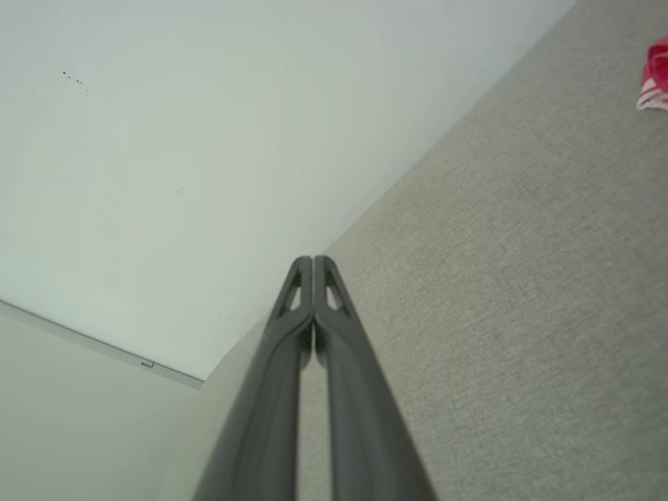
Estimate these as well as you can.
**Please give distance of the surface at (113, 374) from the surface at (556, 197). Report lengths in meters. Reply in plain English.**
In the real scene, the surface at (113, 374) and the surface at (556, 197) are separated by 1.201 meters, point to point.

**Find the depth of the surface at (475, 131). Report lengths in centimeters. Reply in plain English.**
The camera sees the surface at (475, 131) at a depth of 34.9 centimeters.

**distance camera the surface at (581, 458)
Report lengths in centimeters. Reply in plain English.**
Along the camera's viewing axis, the surface at (581, 458) is 15.5 centimeters out.

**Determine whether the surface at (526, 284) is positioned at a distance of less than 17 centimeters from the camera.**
Nope.

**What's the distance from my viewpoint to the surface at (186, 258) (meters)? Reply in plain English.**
The depth of the surface at (186, 258) is 0.780 meters.

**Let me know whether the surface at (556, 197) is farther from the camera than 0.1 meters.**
Yep.

